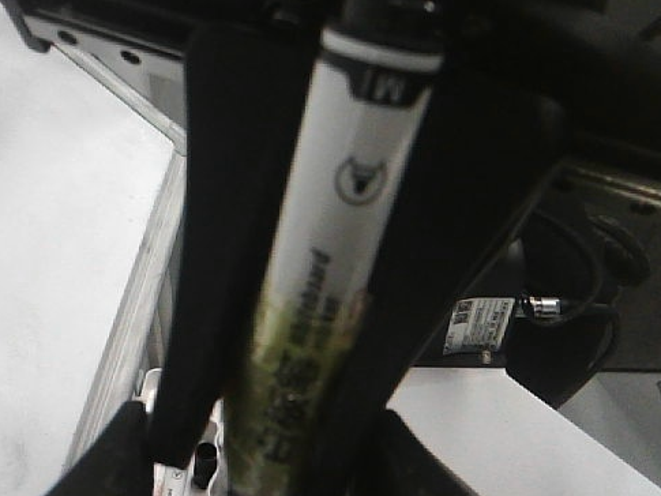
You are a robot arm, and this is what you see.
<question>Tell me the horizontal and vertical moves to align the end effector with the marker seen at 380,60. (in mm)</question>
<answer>15 mm right, then 66 mm up</answer>
